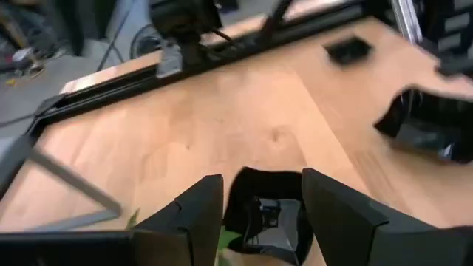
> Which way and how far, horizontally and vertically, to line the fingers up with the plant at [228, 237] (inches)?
To point right at the plant at [228, 237], I need to shift 0.8 in to the left and 5.1 in down.
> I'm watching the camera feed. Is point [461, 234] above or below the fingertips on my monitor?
In the camera image, point [461, 234] is below the fingertips.
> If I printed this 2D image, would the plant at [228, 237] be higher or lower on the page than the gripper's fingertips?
In the 2D image, the plant at [228, 237] appears lower than the gripper's fingertips.
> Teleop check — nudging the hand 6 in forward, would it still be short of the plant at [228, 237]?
no
